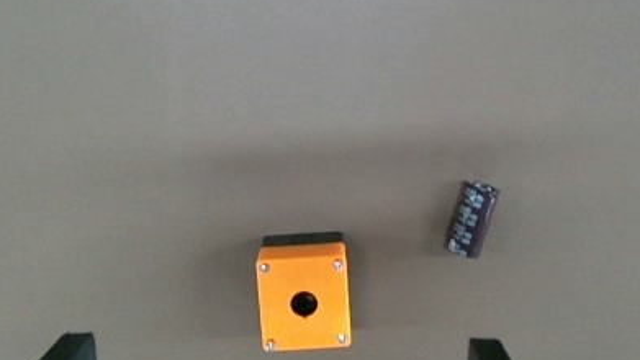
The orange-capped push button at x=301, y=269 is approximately 71 mm in width.
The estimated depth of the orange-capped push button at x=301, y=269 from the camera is 504 mm.
